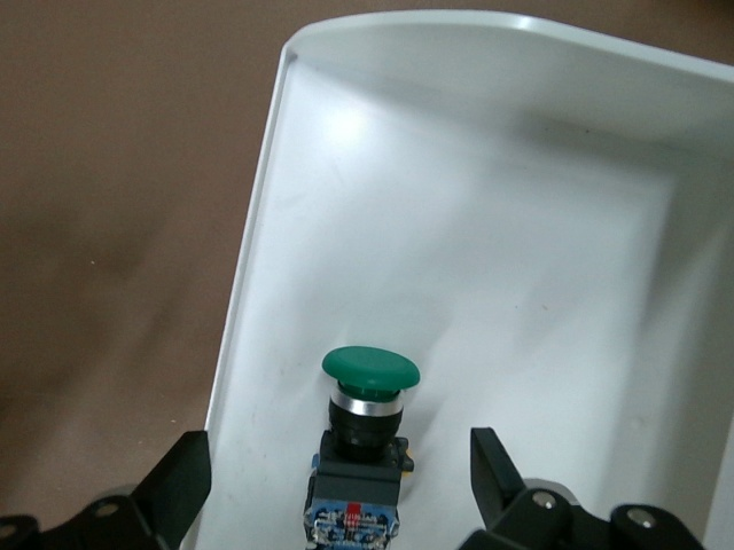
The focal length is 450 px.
Q: From where this photo was taken, how far away is the button seen at <365, 442>? Use millimeters. Tell me briefly.
A: Estimated at 162mm.
Q: How far sideways must you move the gripper to be aligned with the button seen at <365, 442>? Use millimeters. Tell me briefly.
A: Looks like 9mm right.
